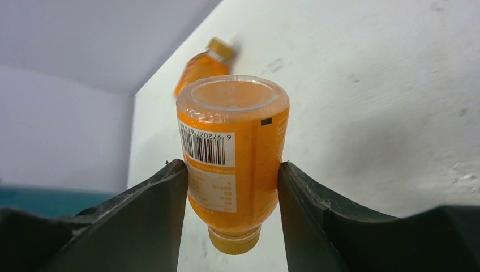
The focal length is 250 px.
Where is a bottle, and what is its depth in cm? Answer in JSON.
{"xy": [232, 107], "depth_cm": 12.1}
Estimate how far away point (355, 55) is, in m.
0.240
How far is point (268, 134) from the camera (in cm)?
11.7
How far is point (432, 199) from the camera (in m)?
0.174
